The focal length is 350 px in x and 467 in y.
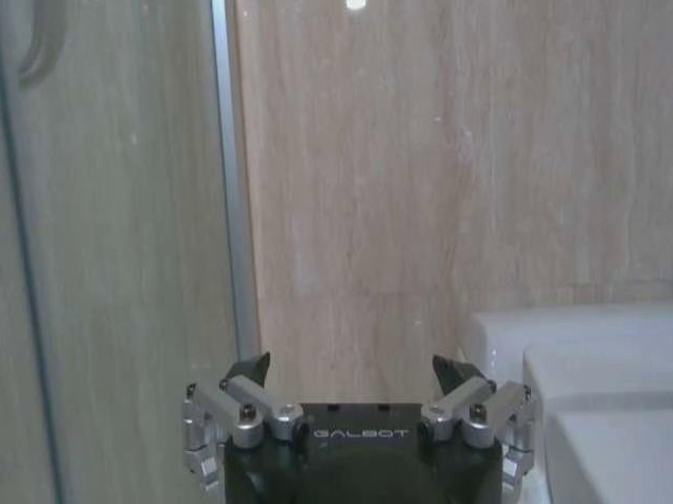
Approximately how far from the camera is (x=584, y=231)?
57.0cm

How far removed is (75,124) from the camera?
2.132ft

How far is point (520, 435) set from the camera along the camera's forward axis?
143 mm

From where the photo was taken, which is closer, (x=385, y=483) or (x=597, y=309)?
(x=385, y=483)

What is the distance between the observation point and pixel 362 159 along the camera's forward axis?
604mm

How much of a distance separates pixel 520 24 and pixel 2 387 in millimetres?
1092

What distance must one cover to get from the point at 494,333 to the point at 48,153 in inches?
32.68

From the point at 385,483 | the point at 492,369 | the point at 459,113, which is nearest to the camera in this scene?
the point at 385,483

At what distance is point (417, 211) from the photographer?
59.6 cm

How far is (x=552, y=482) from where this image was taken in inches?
12.02

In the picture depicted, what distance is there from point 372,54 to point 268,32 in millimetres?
192

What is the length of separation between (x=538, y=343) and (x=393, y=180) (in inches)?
11.55

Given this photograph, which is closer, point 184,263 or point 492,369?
point 492,369

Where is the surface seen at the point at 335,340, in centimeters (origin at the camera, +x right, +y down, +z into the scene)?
(-0.2, 12.2, 62.5)

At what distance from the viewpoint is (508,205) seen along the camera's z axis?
58.0 centimetres

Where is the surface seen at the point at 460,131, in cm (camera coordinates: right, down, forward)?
(20.9, -15.2, 57.9)

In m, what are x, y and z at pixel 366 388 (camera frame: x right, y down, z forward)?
(0.054, 0.187, 0.623)

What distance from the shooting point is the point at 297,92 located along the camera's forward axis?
61.8cm

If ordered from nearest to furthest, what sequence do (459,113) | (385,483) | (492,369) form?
(385,483)
(492,369)
(459,113)

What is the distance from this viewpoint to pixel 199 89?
1.964ft

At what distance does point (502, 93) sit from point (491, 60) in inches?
1.76

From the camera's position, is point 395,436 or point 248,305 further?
point 248,305

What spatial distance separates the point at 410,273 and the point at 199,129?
0.41 m
